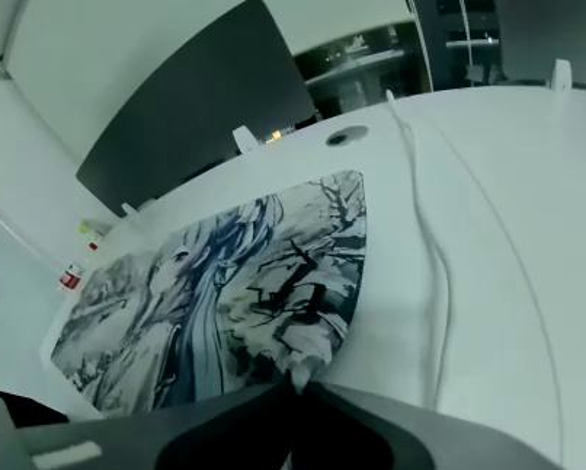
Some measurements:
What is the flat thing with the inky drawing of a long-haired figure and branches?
It is a desk mat with an illustration printed on it.
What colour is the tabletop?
White
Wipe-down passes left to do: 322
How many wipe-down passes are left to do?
322 passes
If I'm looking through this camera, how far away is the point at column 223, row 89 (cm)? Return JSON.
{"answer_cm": 38.5}
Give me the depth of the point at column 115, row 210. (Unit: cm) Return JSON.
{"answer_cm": 70.2}
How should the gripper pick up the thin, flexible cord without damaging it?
Grip it gently, without yanking
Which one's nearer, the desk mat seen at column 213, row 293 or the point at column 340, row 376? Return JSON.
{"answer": "point at column 340, row 376"}
